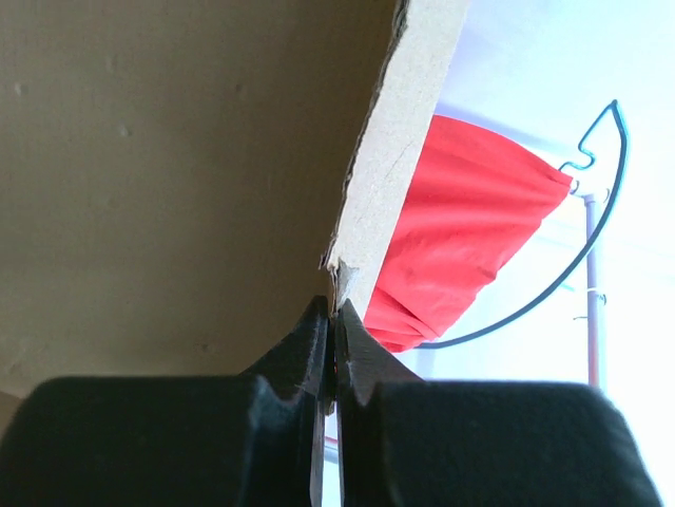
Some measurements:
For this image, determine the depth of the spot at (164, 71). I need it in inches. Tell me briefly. The distance from the camera to the spot at (164, 71) is 6.6 inches.
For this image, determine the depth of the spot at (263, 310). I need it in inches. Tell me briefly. The distance from the camera to the spot at (263, 310) is 7.5 inches.
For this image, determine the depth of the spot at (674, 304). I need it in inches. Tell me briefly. The distance from the camera to the spot at (674, 304) is 32.5 inches.
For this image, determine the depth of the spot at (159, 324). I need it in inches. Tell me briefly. The distance from the camera to the spot at (159, 324) is 8.2 inches.
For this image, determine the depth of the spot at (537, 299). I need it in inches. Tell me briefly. The distance from the camera to the spot at (537, 299) is 22.7 inches.
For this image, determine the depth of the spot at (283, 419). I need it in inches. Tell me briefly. The distance from the camera to the spot at (283, 419) is 1.7 inches.
